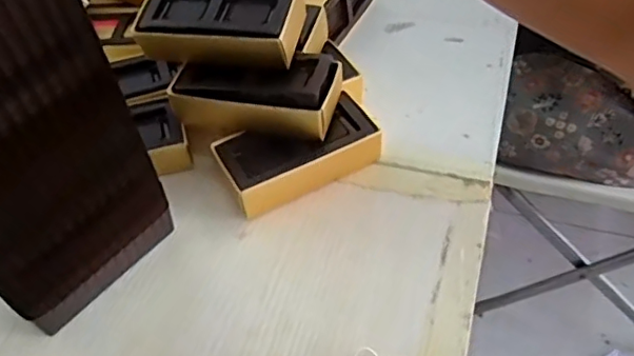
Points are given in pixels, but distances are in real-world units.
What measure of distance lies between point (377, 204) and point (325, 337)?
0.366 ft

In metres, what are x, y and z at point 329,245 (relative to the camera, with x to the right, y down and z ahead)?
(0.008, 0.047, 0.430)

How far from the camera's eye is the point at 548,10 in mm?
257

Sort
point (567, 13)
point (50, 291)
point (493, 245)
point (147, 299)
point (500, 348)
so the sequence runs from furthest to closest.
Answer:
point (493, 245) → point (500, 348) → point (147, 299) → point (50, 291) → point (567, 13)

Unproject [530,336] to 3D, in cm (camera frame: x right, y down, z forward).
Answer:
(38.9, 28.9, 112.9)

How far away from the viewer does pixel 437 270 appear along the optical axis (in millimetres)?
414

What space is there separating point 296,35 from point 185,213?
15.1cm

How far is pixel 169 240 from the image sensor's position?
1.435 feet

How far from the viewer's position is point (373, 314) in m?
0.40

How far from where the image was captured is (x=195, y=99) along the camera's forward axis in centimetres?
44.3

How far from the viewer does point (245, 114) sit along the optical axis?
440mm

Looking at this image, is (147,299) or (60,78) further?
(147,299)

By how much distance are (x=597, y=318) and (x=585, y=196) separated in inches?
16.22

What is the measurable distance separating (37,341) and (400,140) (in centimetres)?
29.2

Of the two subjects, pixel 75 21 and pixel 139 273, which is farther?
pixel 139 273

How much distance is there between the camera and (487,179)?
457 millimetres

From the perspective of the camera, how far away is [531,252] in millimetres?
1240

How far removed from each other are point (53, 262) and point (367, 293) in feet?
0.64

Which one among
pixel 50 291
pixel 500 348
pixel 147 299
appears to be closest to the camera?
pixel 50 291

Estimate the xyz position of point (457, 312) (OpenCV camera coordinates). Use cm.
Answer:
(8.9, 8.5, 39.0)

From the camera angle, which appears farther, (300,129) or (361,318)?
(300,129)

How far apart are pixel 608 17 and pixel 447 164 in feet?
0.76

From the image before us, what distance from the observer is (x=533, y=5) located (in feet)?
0.85
